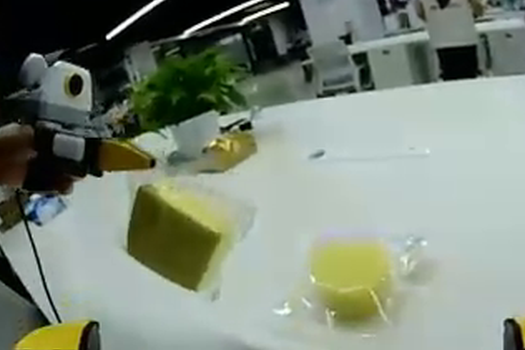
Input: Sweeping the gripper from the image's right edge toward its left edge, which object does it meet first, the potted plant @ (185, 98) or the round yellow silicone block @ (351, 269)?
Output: the round yellow silicone block
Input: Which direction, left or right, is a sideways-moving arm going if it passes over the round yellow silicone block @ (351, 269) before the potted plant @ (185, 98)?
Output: left
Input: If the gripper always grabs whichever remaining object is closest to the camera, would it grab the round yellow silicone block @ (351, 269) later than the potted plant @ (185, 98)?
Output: no
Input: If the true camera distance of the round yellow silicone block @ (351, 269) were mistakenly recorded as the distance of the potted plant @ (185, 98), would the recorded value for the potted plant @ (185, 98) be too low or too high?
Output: too low
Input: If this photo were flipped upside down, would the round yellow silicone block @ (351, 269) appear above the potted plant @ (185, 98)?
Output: yes
